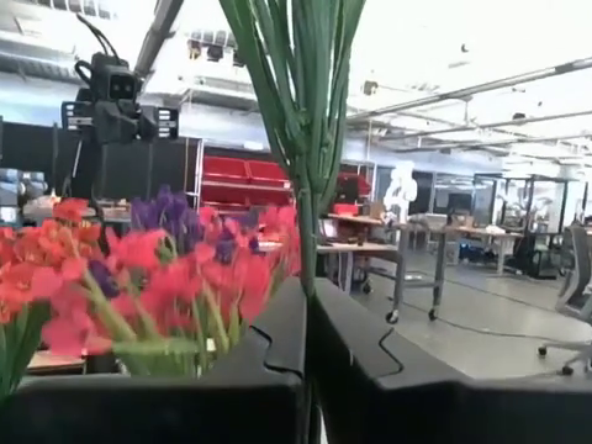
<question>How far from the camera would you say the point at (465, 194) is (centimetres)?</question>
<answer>555.8 cm</answer>
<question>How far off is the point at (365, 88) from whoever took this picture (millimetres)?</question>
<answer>5305 mm</answer>
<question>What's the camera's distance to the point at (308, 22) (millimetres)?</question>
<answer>95 mm</answer>
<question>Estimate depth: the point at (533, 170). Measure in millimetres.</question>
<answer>5552 mm</answer>
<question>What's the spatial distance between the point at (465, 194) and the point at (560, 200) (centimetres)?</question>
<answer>124.6 cm</answer>
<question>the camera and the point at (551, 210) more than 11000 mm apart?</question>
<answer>nope</answer>
